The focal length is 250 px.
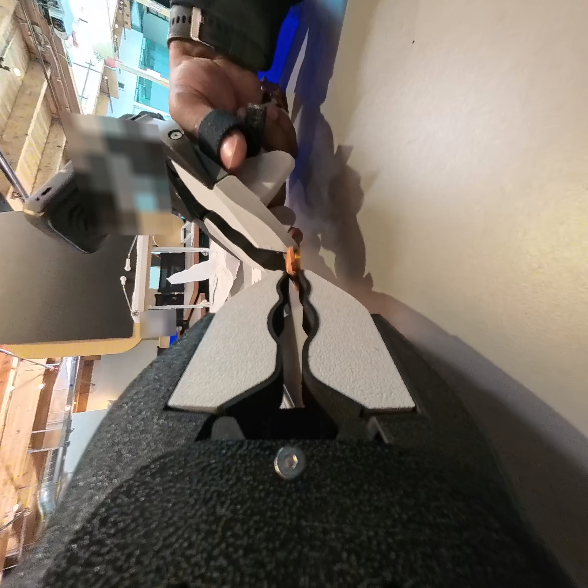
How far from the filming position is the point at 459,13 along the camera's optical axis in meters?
0.11

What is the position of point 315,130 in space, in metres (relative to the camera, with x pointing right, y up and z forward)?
(0.019, 0.146, 0.219)

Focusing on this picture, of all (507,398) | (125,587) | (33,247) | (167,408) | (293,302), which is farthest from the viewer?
(33,247)

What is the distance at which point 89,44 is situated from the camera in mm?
4631

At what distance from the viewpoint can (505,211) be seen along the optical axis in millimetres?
93

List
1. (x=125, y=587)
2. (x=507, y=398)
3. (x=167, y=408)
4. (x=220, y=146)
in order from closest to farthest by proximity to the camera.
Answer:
1. (x=125, y=587)
2. (x=167, y=408)
3. (x=507, y=398)
4. (x=220, y=146)

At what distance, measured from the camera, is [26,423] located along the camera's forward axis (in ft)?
15.02

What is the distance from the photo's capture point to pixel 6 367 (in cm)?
396.6

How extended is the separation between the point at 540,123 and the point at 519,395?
0.10 metres

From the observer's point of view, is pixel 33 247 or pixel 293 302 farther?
pixel 33 247

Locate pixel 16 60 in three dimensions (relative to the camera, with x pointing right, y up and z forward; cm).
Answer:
(-435.0, 366.7, 387.4)

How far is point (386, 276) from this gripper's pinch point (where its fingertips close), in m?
0.05

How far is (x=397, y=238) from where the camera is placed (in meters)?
0.14

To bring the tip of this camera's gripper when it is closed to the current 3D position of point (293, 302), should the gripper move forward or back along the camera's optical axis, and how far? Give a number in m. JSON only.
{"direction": "forward", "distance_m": 0.096}

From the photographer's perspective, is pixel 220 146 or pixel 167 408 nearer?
pixel 167 408

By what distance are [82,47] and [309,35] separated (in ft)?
23.80

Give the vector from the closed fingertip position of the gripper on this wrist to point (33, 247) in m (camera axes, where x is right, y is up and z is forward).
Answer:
(-0.547, 0.086, 0.376)

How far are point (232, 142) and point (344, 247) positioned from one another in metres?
0.10

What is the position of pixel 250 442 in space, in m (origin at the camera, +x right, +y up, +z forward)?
(-0.009, -0.031, 0.052)

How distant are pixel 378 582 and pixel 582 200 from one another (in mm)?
112

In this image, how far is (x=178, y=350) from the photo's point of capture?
7.8 centimetres

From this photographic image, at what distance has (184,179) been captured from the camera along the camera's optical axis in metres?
0.16

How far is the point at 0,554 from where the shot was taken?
3.81 meters

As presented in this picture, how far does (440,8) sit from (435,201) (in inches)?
3.73

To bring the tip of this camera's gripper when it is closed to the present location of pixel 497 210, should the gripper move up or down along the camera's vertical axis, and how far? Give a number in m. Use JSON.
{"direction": "up", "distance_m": 0.021}

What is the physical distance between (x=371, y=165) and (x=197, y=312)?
1863 millimetres

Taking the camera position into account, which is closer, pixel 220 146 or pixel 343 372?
pixel 343 372
